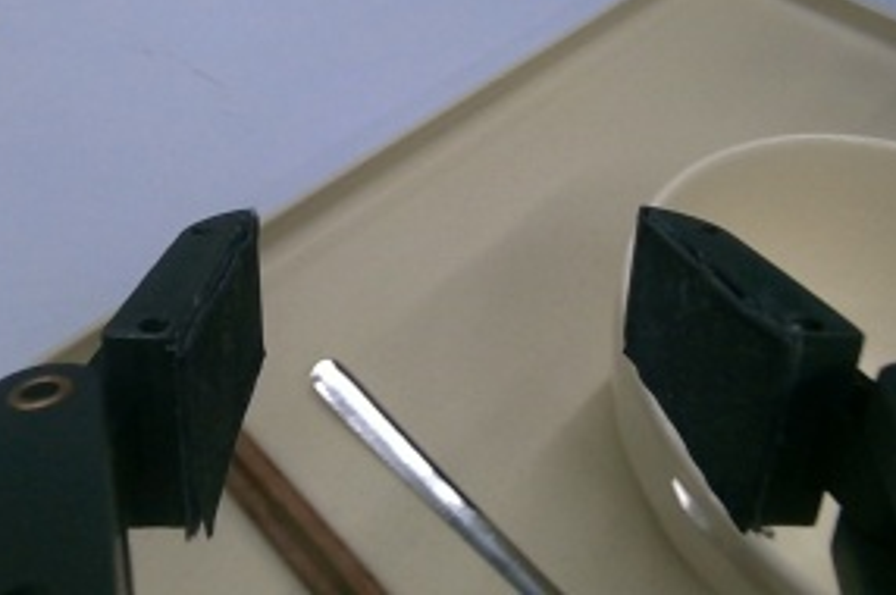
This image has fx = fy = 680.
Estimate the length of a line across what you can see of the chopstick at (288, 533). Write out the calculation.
True size ~ 1.2 cm
Edge pixels: (274, 546), (314, 511)
Size in pixels = sqrt((314 - 274)**2 + (546 - 511)**2) = 53 px
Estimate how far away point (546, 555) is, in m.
0.168
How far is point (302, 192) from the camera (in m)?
0.248
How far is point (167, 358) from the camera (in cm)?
6.9
